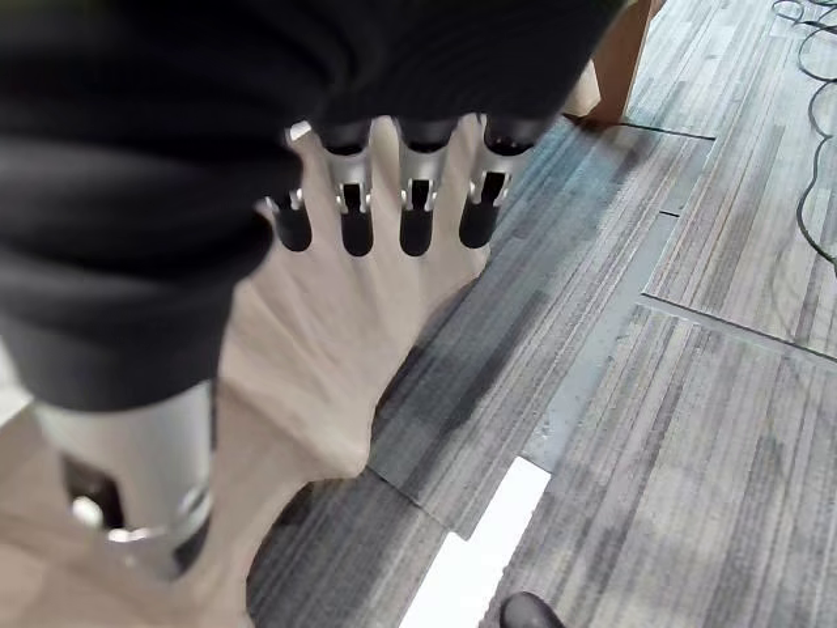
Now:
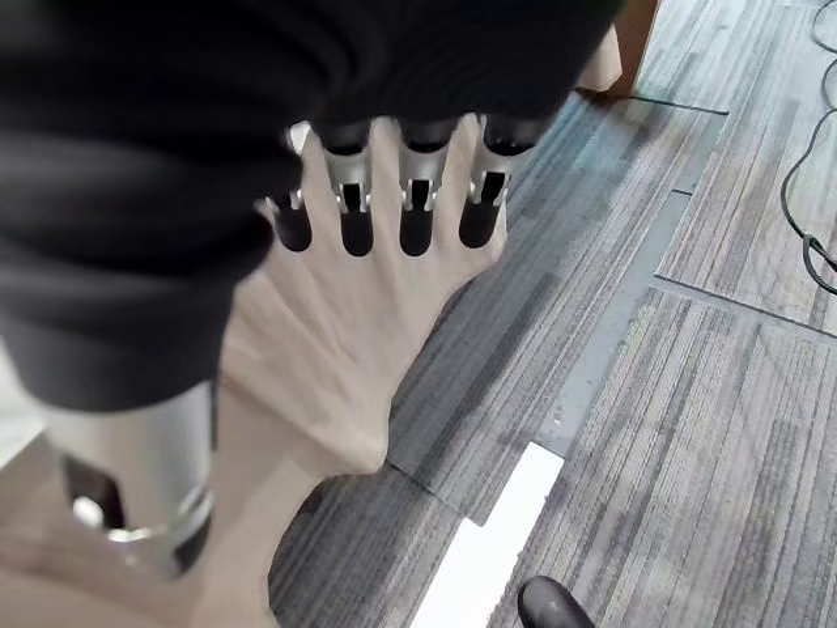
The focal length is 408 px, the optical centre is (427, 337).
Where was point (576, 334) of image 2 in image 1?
[564, 350]
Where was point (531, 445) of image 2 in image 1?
[518, 459]
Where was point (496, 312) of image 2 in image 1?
[487, 327]
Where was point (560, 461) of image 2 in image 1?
[546, 475]
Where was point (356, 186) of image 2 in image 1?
on the gripper
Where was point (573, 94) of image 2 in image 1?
on the gripper
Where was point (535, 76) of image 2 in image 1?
on the gripper
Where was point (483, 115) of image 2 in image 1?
on the gripper
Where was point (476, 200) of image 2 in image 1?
on the gripper
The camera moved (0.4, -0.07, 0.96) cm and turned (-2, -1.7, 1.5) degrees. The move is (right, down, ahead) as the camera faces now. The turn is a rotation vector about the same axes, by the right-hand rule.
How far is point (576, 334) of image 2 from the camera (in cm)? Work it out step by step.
In image 1: (564, 350)
Lens distortion: small
Corrected for the turn = (564, 350) rotated by (2, 1.7, -1.5) degrees = (578, 332)
Shift in x = 578 − 576 = 2 px, too small to triangulate
Depth by eye ≈ 23.2 cm
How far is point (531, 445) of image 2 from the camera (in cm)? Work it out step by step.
In image 1: (518, 459)
Lens distortion: small
Corrected for the turn = (518, 459) rotated by (2, 1.7, -1.5) degrees = (533, 442)
Shift in y = 442 − 445 = -3 px, too small to triangulate
Depth by eye ≈ 28.1 cm
